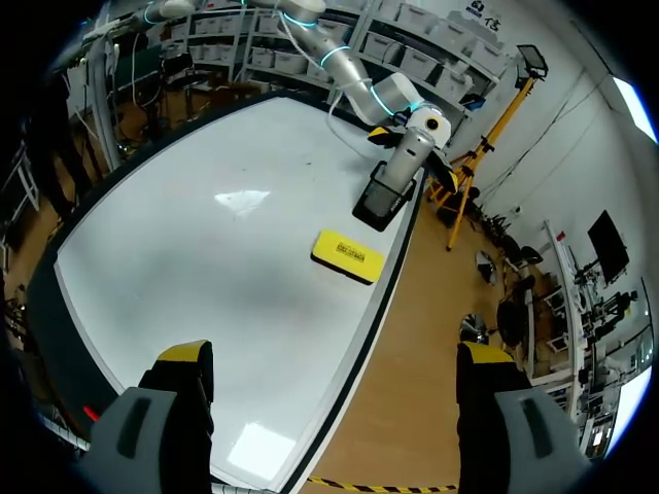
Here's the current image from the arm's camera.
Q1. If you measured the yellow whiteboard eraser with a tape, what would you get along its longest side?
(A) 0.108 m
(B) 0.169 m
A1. (A) 0.108 m

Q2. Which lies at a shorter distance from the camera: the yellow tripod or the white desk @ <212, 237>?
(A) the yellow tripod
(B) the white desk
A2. (B) the white desk

